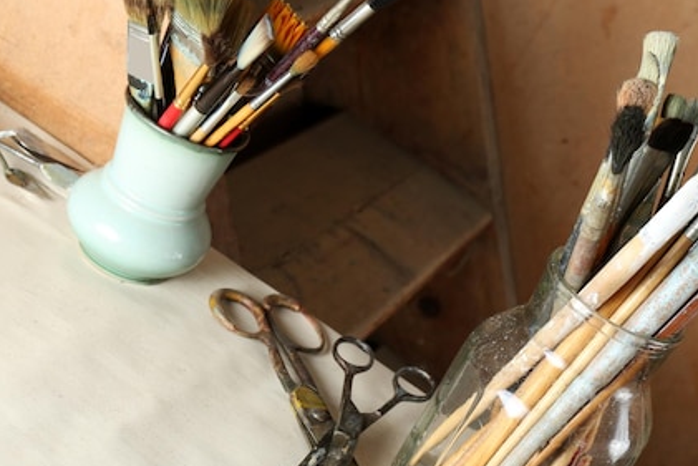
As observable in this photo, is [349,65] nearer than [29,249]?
No

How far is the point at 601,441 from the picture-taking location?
2.52 ft

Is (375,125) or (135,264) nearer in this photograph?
(135,264)

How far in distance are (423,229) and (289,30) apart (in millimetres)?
721

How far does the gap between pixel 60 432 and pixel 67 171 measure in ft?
0.99

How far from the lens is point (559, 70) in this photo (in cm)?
155

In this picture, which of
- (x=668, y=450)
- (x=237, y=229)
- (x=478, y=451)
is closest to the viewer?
(x=478, y=451)

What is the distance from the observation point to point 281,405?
91 cm

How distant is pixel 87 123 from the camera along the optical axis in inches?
42.7

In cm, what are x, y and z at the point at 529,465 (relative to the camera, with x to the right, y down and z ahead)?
(12, 16, 75)

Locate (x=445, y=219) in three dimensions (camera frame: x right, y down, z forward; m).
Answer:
(0.13, -0.02, 1.55)

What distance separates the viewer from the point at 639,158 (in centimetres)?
72

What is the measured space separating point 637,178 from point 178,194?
0.37m

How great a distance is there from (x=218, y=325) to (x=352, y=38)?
0.75m

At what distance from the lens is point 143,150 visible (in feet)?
2.91

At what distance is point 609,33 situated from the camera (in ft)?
4.87

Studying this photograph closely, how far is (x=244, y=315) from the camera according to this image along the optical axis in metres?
0.99

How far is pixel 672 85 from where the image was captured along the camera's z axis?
4.81 feet

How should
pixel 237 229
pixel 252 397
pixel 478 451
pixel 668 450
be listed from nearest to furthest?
pixel 478 451, pixel 252 397, pixel 237 229, pixel 668 450

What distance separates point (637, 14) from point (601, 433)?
839 millimetres

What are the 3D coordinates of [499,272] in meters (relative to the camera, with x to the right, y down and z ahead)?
(0.22, 0.06, 1.62)

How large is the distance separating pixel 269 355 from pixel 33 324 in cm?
19

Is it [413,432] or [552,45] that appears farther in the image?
[552,45]
